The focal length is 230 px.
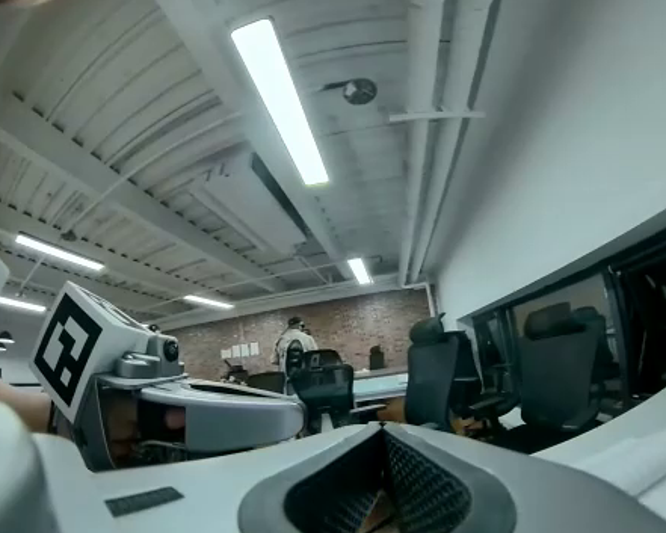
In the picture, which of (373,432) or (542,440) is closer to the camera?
(373,432)

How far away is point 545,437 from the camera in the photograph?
610 mm

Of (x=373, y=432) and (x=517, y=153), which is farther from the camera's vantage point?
(x=517, y=153)

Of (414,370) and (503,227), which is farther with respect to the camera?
(503,227)

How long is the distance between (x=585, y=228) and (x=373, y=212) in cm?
246.7

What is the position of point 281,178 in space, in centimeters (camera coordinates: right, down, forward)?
(-46.9, -78.6, 207.6)

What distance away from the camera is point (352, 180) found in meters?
2.541

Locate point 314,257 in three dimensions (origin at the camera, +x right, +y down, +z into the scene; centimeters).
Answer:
(-31.0, -15.7, 397.6)

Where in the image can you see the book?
(665, 477)

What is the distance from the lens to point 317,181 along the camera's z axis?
173.8cm

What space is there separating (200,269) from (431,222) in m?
3.660

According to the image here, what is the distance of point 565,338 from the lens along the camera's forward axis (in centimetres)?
74.6

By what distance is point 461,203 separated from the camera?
2435 mm

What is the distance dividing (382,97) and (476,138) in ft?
2.802

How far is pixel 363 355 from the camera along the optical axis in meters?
3.988

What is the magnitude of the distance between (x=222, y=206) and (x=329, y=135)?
1245 mm

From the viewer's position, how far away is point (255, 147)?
174.8cm

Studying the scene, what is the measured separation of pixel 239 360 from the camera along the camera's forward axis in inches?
162.17
